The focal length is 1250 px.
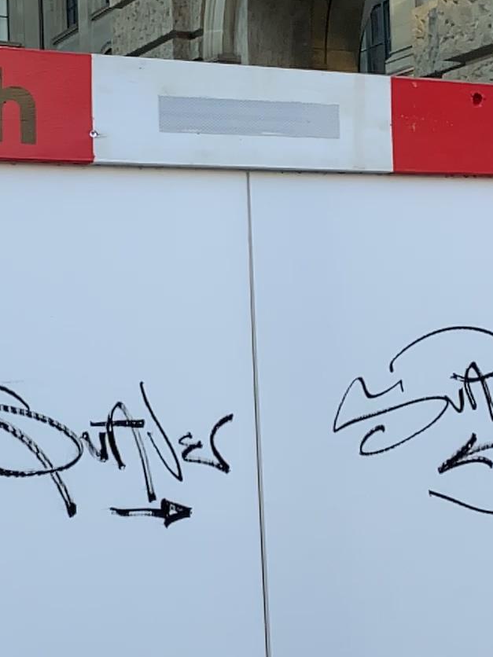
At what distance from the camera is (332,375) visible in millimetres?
1867

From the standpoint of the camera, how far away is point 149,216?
1722 mm

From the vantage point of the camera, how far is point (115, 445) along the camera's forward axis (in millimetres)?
1688

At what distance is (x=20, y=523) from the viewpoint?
1.62 metres

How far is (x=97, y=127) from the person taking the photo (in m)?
1.67

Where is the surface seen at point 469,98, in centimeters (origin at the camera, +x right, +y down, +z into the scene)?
(35, -37, 198)

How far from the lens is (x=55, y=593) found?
5.37 feet

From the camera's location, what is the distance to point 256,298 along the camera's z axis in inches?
71.1

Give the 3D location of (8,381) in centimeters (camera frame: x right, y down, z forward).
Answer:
(-30, 7, 161)

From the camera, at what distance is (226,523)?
1.77 meters

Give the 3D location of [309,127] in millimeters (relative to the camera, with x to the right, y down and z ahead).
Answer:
(93, -294, 1824)

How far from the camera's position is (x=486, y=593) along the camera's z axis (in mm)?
1998
